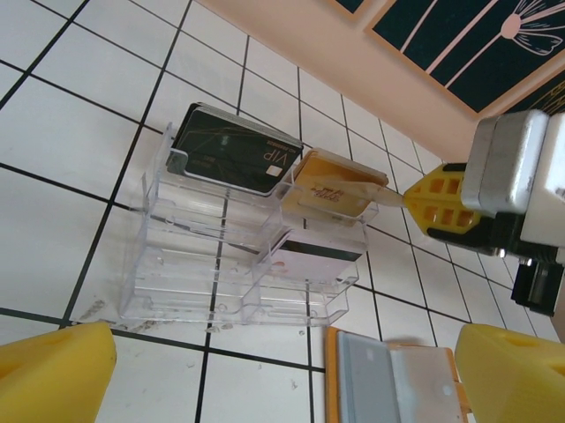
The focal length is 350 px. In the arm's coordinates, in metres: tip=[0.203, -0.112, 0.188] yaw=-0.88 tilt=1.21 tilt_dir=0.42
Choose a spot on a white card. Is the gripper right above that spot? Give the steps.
White card: at (315, 256)
Spot straight below the gripper: (114, 419)
Error right in the image ≈ 0.117 m
Error up in the image ≈ 0.125 m
Image right, in the arm's axes = (cos(yaw), sin(yaw)) = (cos(-0.88), sin(-0.88)) = (0.637, -0.771)
Image up, in the arm's axes = (-sin(yaw), cos(yaw)) = (0.771, 0.637)
Move = error right * image right + error up * image up = 0.117 * (0.637, -0.771) + 0.125 * (0.771, 0.637) = (0.171, -0.011) m
Goal = tip + move = (0.203, -0.112) + (0.171, -0.011) = (0.374, -0.123) m
Distance to move = sqrt(0.171^2 + (-0.011)^2) = 0.171 m
Lined up (within 0.02 m)? 0.171 >= 0.02, so no
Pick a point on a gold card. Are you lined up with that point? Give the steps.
Gold card: at (328, 184)
Spot straight below the gripper: (114, 419)
Error right in the image ≈ 0.100 m
Error up in the image ≈ 0.168 m
Image right, in the arm's axes = (cos(yaw), sin(yaw)) = (cos(-0.88), sin(-0.88)) = (0.637, -0.771)
Image up, in the arm's axes = (-sin(yaw), cos(yaw)) = (0.771, 0.637)
Move = error right * image right + error up * image up = 0.100 * (0.637, -0.771) + 0.168 * (0.771, 0.637) = (0.193, 0.030) m
Goal = tip + move = (0.203, -0.112) + (0.193, 0.030) = (0.396, -0.082) m
Distance to move = sqrt(0.193^2 + 0.030^2) = 0.195 m
Lined up (within 0.02 m)? 0.195 >= 0.02, so no
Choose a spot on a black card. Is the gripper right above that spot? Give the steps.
Black card: at (234, 148)
Spot straight below the gripper: (114, 419)
Error right in the image ≈ 0.012 m
Error up in the image ≈ 0.155 m
Image right, in the arm's axes = (cos(yaw), sin(yaw)) = (cos(-0.88), sin(-0.88)) = (0.637, -0.771)
Image up, in the arm's axes = (-sin(yaw), cos(yaw)) = (0.771, 0.637)
Move = error right * image right + error up * image up = 0.012 * (0.637, -0.771) + 0.155 * (0.771, 0.637) = (0.127, 0.089) m
Goal = tip + move = (0.203, -0.112) + (0.127, 0.089) = (0.330, -0.023) m
Distance to move = sqrt(0.127^2 + 0.089^2) = 0.155 m
Lined up (within 0.02 m)? 0.155 >= 0.02, so no
